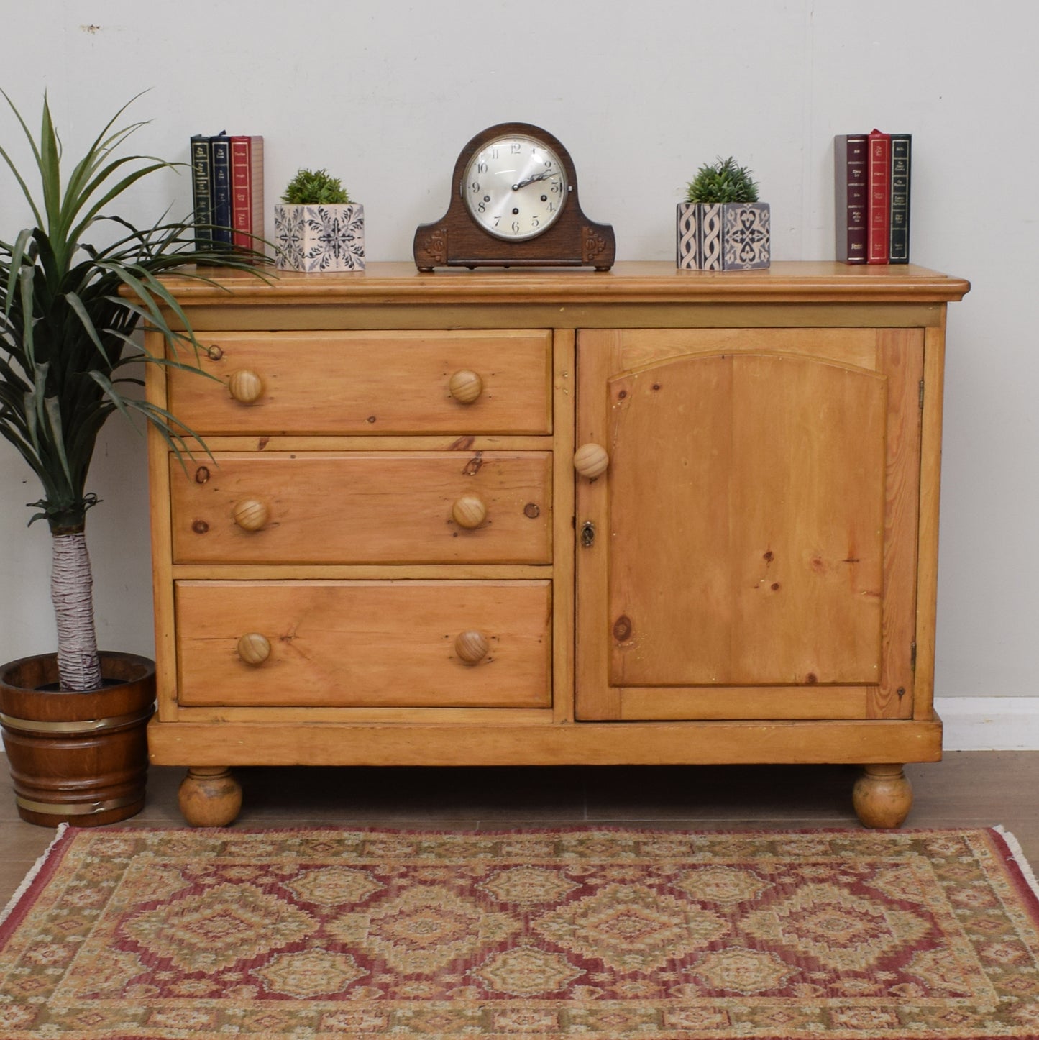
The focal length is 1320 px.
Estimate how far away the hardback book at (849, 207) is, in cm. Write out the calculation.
Edges: (850, 134), (850, 263)
Real size ≈ 22.3 cm
Size in pixels = 263 − 134 = 129 px
Distance from the camera = focal length × real size ÷ size in pixels = 1320 × 22.3 ÷ 129 = 228.2 cm
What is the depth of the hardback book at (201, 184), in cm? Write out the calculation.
Edges: (200, 135), (204, 247)
Real size ≈ 19.1 cm
Size in pixels = √((204 − 200)² + (247 − 135)²) = 112 px
Distance from the camera = focal length × real size ÷ size in pixels = 1320 × 19.1 ÷ 112 = 225.1 cm
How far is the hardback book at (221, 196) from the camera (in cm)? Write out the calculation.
Edges: (219, 134), (222, 247)
Real size ≈ 19.3 cm
Size in pixels = √((222 − 219)² + (247 − 134)²) = 113 px
Distance from the camera = focal length × real size ÷ size in pixels = 1320 × 19.3 ÷ 113 = 225.5 cm
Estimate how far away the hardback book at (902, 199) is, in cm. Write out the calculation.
Edges: (901, 134), (899, 263)
Real size ≈ 22.2 cm
Size in pixels = √((901 − 899)² + (263 − 134)²) = 129 px
Distance from the camera = focal length × real size ÷ size in pixels = 1320 × 22.2 ÷ 129 = 227.2 cm
